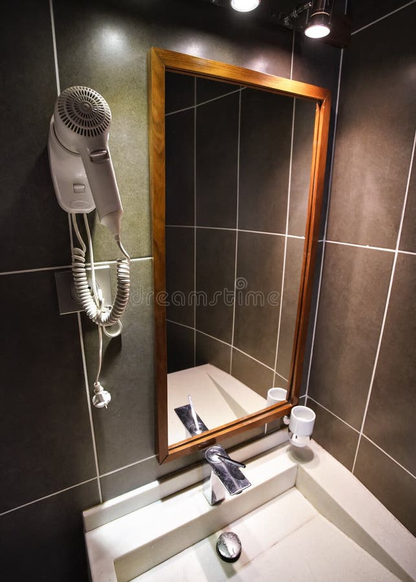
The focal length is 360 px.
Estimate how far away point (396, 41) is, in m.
0.672
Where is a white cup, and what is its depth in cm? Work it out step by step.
Location: (301, 425)
Edges: (299, 446), (303, 406)
Span in pixels = √((303 − 299)² + (446 − 406)²) = 40 px
Real span ≈ 9.6 cm
Distance = focal length × real span / span in pixels = 360 × 9.6 / 40 = 86.4 cm
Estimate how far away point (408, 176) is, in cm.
67.6
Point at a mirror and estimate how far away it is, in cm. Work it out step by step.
Location: (230, 243)
Edges: (220, 437), (240, 68)
Span in pixels = √((240 − 220)² + (437 − 68)²) = 370 px
Real span ≈ 78.1 cm
Distance = focal length × real span / span in pixels = 360 × 78.1 / 370 = 76.0 cm
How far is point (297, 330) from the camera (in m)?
0.866
